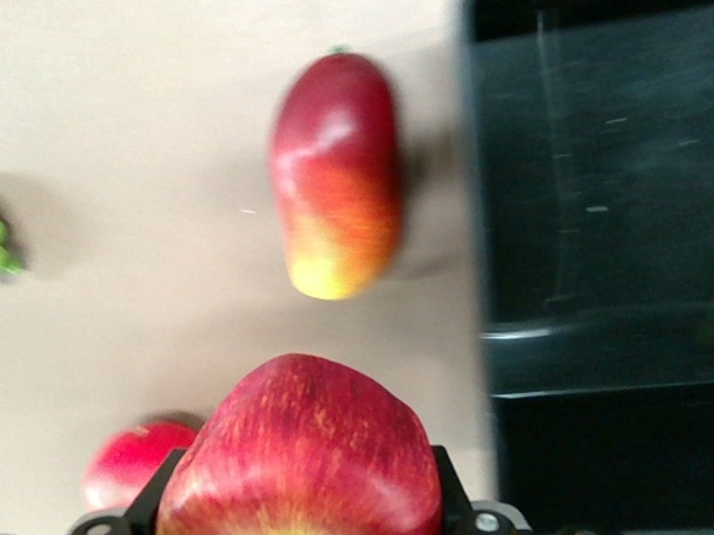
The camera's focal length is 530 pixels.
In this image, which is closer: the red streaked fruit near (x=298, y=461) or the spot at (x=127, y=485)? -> the red streaked fruit near (x=298, y=461)
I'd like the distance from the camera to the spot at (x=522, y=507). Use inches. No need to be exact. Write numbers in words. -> ten inches
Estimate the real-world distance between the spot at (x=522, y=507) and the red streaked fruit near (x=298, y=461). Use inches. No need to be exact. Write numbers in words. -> seven inches
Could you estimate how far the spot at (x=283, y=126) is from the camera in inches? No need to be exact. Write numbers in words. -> nine inches
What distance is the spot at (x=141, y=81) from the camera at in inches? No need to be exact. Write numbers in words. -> eleven inches
